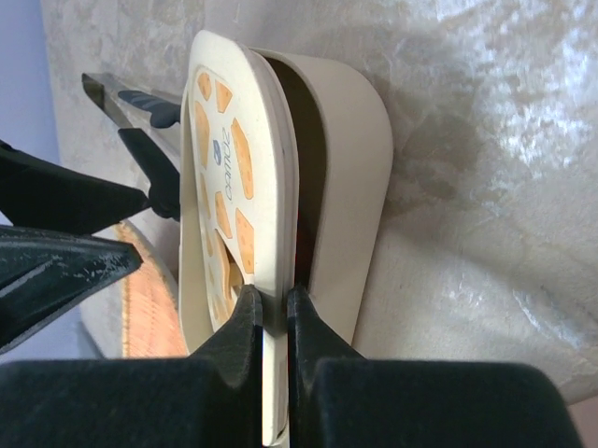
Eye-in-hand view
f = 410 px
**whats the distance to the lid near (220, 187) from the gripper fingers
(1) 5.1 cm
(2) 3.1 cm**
1

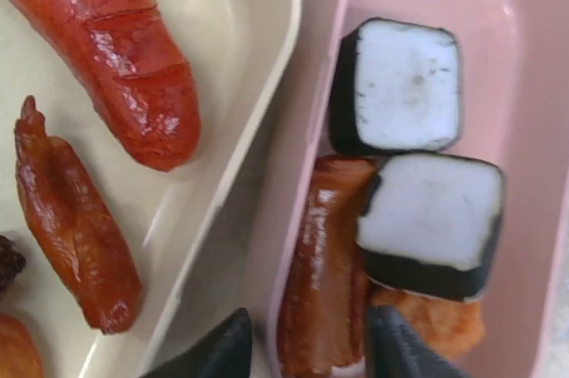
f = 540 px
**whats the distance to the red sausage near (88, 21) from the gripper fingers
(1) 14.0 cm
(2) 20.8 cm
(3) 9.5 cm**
3

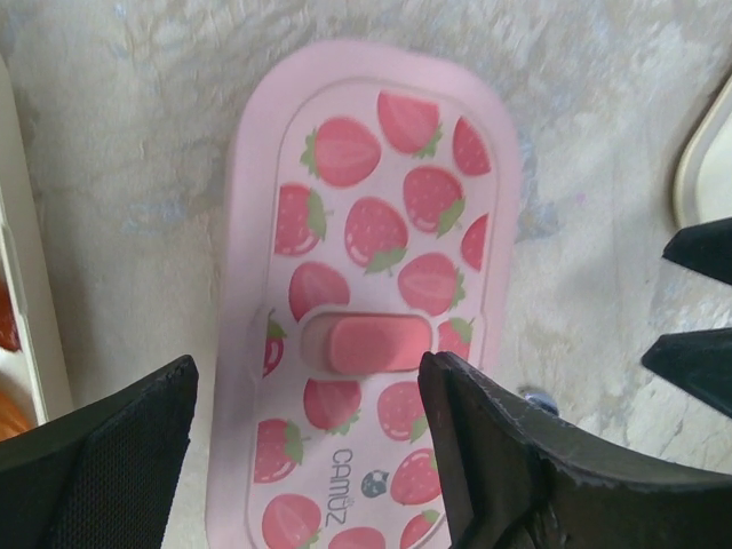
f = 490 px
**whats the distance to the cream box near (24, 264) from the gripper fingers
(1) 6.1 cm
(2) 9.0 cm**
2

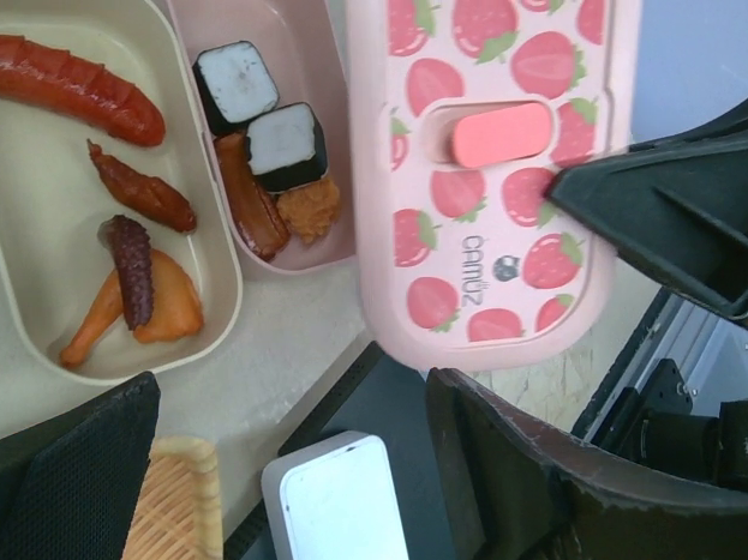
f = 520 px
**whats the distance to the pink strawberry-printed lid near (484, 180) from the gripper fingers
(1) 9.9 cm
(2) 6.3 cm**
1

